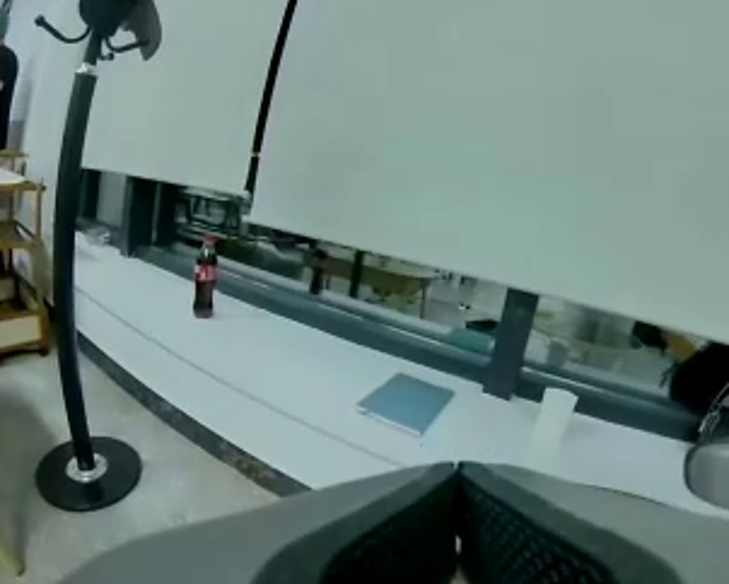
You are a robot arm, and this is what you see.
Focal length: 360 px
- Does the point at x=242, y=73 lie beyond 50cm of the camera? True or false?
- true
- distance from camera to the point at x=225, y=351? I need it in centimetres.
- ~99.7cm
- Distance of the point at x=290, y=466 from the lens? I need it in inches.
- ~35.7in
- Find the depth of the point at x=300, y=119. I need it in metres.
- ~0.994m
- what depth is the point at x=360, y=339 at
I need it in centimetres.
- ~110.0cm
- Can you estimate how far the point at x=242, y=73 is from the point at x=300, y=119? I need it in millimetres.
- ~326mm
